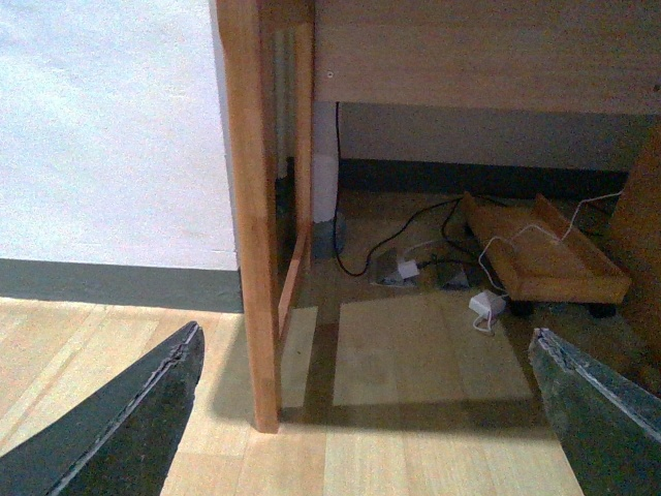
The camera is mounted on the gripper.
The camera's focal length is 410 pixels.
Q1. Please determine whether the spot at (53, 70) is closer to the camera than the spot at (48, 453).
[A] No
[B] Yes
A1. [A] No

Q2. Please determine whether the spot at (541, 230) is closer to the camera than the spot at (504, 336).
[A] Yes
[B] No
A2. [B] No

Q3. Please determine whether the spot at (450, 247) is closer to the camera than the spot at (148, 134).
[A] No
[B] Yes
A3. [A] No

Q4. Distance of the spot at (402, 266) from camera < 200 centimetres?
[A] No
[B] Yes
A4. [B] Yes

